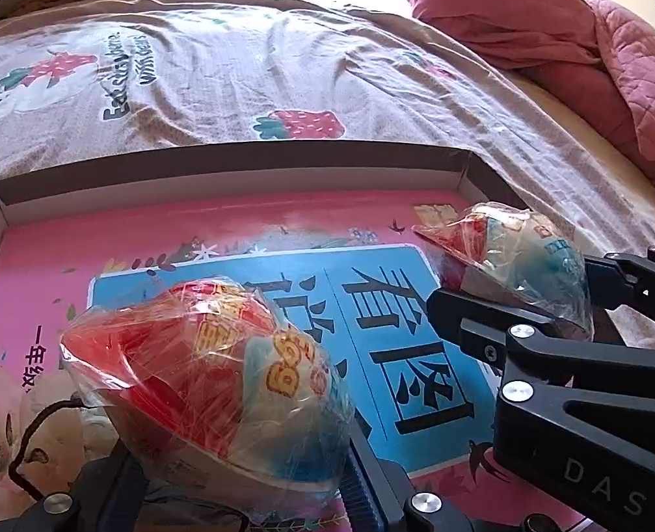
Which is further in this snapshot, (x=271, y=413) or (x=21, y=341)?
(x=21, y=341)

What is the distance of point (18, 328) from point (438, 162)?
25.7 cm

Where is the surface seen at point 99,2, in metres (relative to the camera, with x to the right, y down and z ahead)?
(-0.357, -0.483, 0.508)

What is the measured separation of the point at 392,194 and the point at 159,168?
138 millimetres

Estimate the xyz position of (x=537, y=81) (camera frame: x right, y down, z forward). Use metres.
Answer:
(0.422, -0.364, 0.647)

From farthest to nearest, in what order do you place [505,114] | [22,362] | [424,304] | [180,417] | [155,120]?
[505,114], [155,120], [424,304], [22,362], [180,417]

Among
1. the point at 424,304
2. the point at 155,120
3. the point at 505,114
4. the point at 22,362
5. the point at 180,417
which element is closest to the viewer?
the point at 180,417

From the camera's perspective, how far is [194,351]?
2.89 inches

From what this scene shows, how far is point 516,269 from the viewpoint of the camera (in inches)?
4.73

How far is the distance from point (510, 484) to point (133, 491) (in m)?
0.138

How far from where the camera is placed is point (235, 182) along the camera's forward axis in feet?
0.708

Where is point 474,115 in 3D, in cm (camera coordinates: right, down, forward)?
(15.4, -15.4, 37.1)

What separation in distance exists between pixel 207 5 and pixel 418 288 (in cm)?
59.7

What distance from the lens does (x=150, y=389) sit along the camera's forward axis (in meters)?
0.068

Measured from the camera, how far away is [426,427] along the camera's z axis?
14.3cm

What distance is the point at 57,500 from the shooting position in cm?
5.9

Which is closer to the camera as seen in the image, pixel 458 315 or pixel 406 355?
pixel 458 315

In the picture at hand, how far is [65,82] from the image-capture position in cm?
29.7

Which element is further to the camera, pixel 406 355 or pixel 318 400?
pixel 406 355

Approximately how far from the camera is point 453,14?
0.625m

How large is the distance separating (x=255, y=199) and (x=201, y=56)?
9.82 inches

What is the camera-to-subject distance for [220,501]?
0.080 meters

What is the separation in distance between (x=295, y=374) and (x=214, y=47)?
0.424 m
